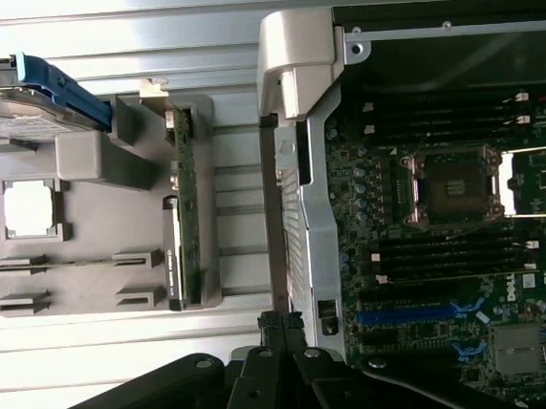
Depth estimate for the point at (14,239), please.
13.6 inches
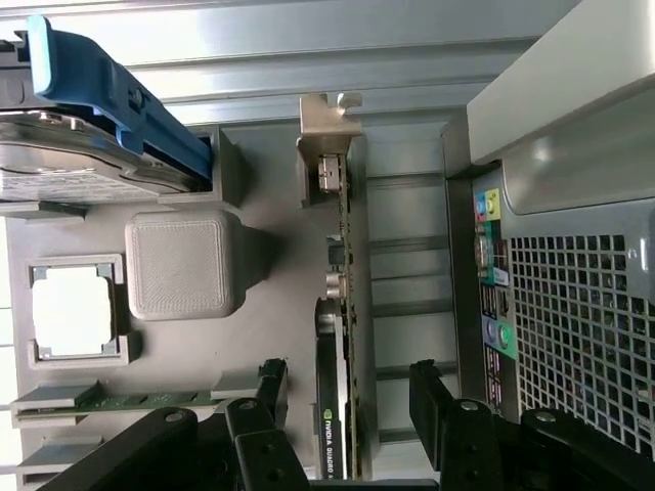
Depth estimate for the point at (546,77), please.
5.0 inches
